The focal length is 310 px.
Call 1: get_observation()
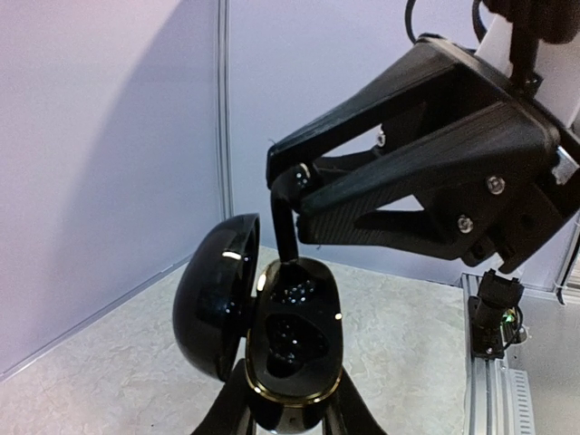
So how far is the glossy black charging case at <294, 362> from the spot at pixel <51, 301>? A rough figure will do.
Around 65 centimeters.

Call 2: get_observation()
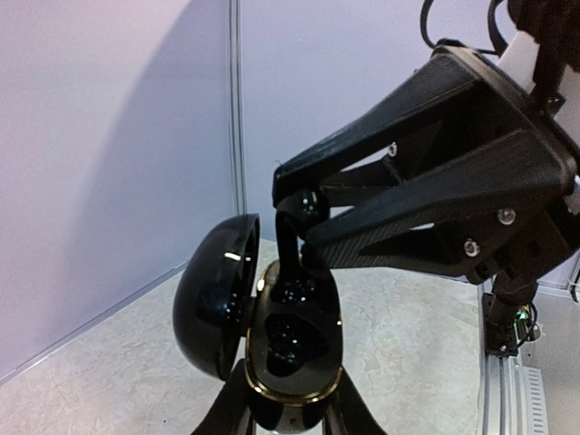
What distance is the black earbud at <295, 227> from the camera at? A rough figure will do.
Around 9 centimeters.

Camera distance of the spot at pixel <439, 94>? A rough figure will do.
Around 9 centimeters.

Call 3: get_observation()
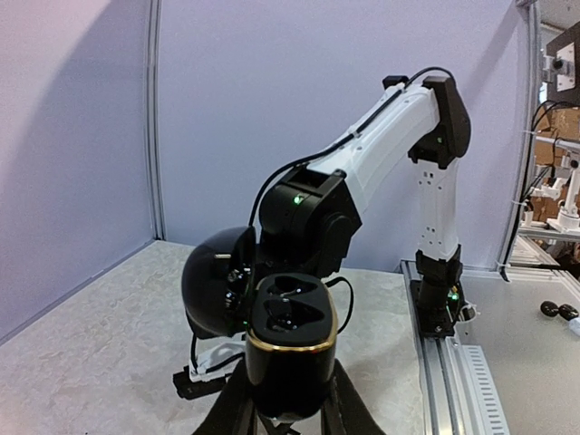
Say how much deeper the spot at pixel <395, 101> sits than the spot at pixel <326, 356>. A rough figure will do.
Around 25 centimeters.

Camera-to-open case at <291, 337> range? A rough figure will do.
Around 7 centimeters.

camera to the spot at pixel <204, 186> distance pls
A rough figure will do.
Around 86 centimeters.

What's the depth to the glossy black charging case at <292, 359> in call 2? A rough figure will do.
Around 6 centimeters.

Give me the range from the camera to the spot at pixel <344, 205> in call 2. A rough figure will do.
Around 11 centimeters.

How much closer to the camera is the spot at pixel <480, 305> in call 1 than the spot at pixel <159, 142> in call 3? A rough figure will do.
34 centimeters.

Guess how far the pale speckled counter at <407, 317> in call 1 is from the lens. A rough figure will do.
Around 59 centimeters.

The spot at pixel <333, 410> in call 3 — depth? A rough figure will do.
Around 7 centimeters.

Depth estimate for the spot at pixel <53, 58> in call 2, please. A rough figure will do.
Around 40 centimeters.

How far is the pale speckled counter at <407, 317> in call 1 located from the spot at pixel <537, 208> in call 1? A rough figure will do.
Around 57 centimeters.

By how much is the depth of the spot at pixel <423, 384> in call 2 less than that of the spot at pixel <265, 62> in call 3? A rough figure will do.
31 centimeters.

